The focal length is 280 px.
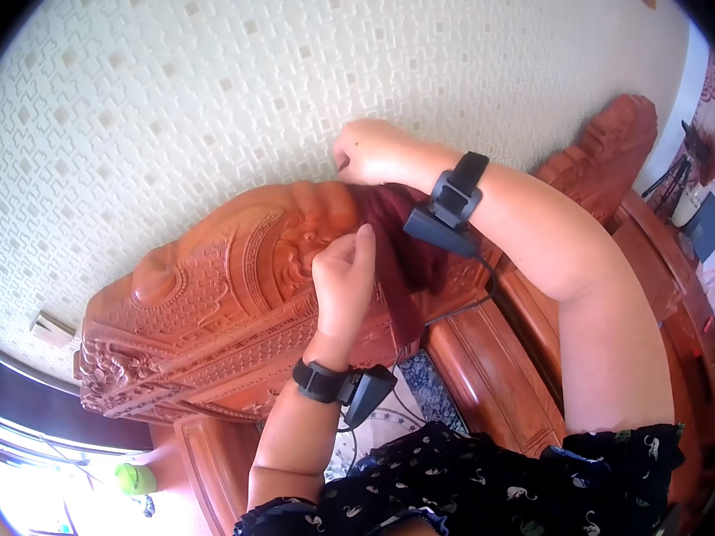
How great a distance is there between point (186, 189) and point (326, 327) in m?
0.211

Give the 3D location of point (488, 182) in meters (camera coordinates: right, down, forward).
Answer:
(0.097, -0.064, 0.181)

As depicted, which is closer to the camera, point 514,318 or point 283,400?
point 283,400

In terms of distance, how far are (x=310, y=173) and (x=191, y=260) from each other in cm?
16.9

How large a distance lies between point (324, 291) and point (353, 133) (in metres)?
0.152

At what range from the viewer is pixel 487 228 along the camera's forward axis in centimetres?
19.7

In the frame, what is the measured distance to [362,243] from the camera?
0.269 m

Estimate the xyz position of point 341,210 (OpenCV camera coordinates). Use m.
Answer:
(-0.016, -0.055, 0.263)

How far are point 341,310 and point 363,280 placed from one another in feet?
0.116

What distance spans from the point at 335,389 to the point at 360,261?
0.128 meters

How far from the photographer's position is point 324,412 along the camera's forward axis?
0.810 feet

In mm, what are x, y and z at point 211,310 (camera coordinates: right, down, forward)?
(-165, 47, 278)

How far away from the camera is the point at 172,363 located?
1.057ft

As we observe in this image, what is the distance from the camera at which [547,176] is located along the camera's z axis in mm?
428

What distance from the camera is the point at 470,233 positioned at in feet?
0.808

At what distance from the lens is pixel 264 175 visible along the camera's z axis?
0.284 meters

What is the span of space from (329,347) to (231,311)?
0.131 m

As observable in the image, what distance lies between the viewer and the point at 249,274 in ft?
0.859

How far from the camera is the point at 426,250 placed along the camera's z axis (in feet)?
0.957
